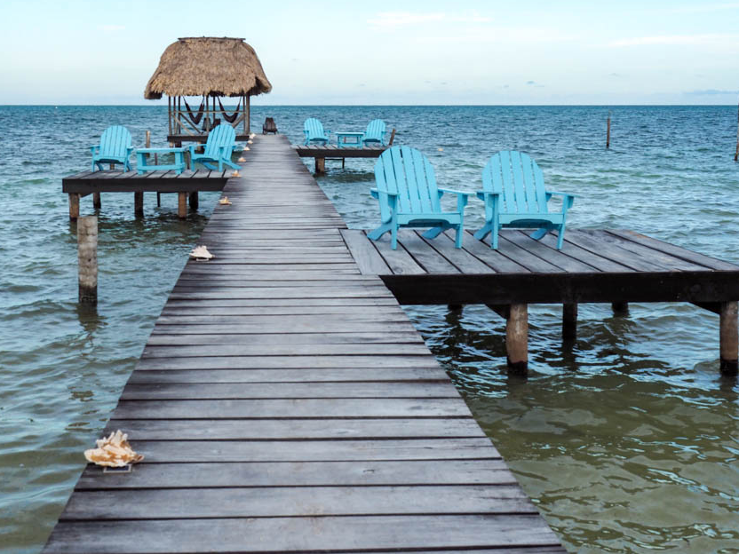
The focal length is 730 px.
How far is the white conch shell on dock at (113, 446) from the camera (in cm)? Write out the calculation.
Endpoints: (84, 457), (127, 435)
Actual span: about 16.2 cm
Span in pixels = sqrt((127 - 84)^2 + (457 - 435)^2) = 48 px
Distance = focal length * actual span / span in pixels = 730 * 16.2 / 48 = 246.4 cm
